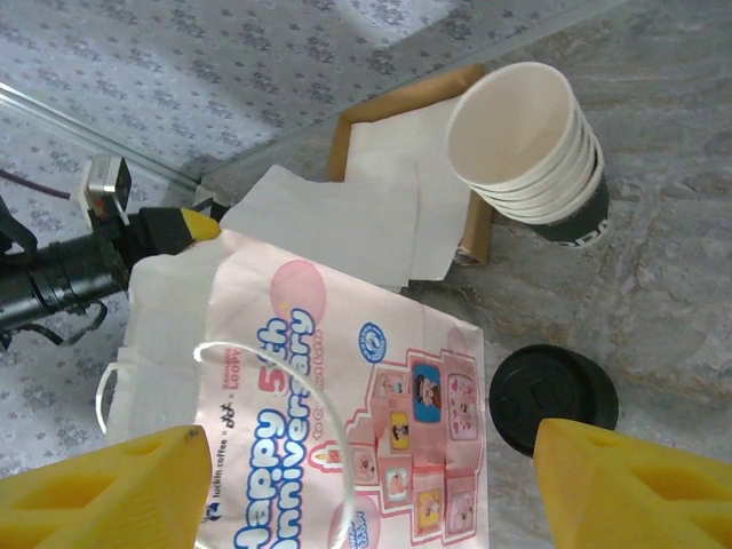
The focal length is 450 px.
### Estimate how far from the lens the point at [544, 450] is. [centimeters]
9.0 cm

### Estimate how far from the lens the point at [591, 312] is. [centimeters]
39.4 cm

### Estimate how far from the lens the point at [467, 438] is. [centimeters]
38.9 cm

### Estimate how far from the lens the point at [276, 145] is. [centimeters]
80.1 cm

### Estimate how far from the lens the point at [7, 146] is. [centimeters]
73.3 cm

### Estimate how far from the lens the point at [214, 495] is. [centimeters]
20.9 cm

### What's the distance to the point at [112, 329] from the camera position, in centimeters?
83.2 cm

